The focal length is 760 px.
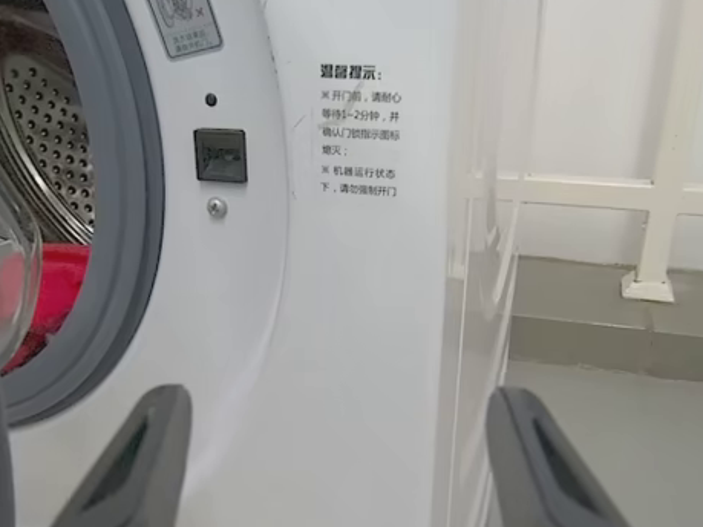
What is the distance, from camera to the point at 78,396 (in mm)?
377

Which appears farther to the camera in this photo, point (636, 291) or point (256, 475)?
point (636, 291)

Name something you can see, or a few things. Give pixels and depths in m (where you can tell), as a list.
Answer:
- washing machine (348, 346): 0.300 m
- white railing (694, 42): 0.930 m
- red clothes (55, 294)

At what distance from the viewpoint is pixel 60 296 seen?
1.426ft

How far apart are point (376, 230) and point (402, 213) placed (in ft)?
0.040

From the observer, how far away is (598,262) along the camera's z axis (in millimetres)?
1147

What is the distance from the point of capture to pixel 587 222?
111.4 centimetres

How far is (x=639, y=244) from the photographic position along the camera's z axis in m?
1.106

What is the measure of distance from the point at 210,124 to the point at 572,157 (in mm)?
862

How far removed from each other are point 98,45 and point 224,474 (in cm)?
19.6

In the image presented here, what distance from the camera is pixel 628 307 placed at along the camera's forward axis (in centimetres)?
102.5

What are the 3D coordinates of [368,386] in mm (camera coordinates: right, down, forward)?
(6, 50, 304)

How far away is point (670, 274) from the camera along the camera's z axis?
1114 millimetres

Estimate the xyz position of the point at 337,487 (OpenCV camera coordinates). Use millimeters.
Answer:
(-7, 99, 327)

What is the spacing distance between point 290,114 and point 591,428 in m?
0.731

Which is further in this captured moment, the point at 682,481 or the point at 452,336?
the point at 682,481

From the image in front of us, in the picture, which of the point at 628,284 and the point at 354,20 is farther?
the point at 628,284

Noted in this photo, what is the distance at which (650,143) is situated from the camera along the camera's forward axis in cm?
104.3
